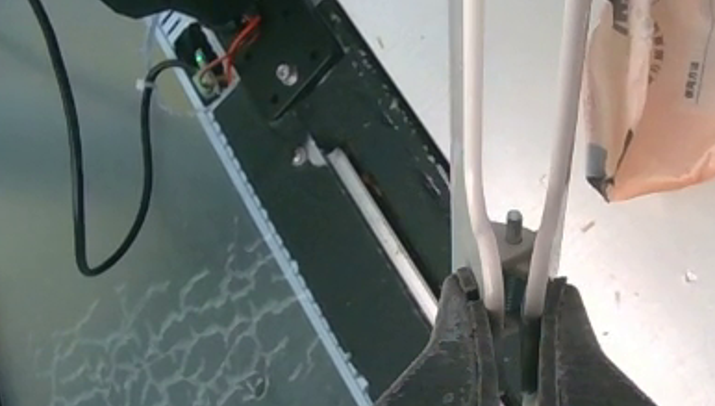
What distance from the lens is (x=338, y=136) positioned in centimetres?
51.2

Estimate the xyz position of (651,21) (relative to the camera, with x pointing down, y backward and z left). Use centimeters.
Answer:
(-8.5, -35.4, -13.6)

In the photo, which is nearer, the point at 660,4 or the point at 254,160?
the point at 660,4

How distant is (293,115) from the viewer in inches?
21.01

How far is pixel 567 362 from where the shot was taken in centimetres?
9.8

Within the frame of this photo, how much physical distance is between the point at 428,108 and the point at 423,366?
38.1cm

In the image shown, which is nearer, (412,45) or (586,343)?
(586,343)

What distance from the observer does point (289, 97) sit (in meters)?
0.532

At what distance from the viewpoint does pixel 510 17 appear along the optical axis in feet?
1.458

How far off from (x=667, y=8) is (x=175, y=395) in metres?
0.411

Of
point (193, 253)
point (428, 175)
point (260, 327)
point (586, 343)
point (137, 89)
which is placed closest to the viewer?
point (586, 343)

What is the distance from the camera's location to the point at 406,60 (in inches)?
19.20

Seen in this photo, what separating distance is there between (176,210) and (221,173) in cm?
4.8

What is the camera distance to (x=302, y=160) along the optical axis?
1.721ft

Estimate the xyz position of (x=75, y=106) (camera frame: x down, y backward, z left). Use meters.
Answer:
(-0.072, -0.658, 0.206)

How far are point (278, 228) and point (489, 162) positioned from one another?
0.156 metres

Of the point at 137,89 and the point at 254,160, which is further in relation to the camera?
the point at 137,89

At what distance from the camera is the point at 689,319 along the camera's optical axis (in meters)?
0.367

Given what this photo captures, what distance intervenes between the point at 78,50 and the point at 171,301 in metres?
0.227

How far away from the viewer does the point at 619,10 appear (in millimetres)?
356

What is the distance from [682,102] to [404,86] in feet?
0.598

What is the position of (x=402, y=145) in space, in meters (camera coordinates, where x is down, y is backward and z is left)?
(-0.034, -0.482, -0.028)

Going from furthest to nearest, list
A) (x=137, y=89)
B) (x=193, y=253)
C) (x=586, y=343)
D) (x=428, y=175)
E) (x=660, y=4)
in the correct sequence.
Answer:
1. (x=137, y=89)
2. (x=193, y=253)
3. (x=428, y=175)
4. (x=660, y=4)
5. (x=586, y=343)
